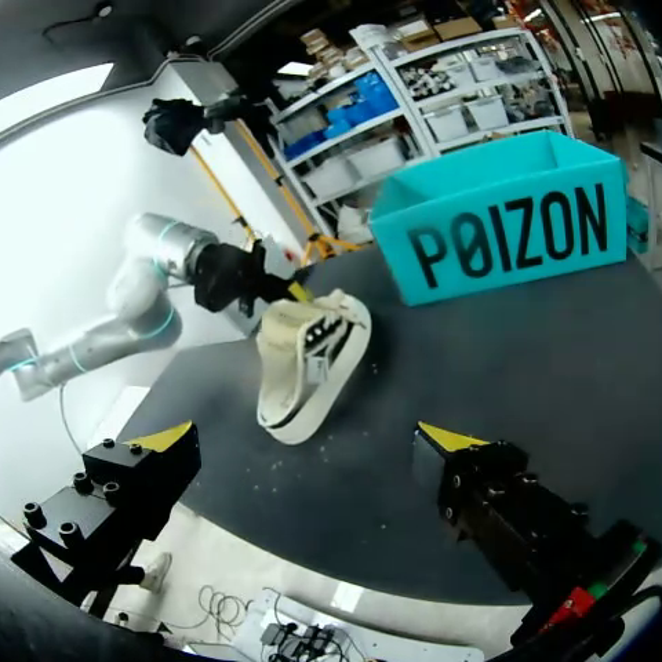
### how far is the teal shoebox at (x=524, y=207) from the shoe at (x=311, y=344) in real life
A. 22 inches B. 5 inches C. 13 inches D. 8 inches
C

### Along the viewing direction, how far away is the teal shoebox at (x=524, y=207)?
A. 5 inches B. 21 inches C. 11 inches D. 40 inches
C

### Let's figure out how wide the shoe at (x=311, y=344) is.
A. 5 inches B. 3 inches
A

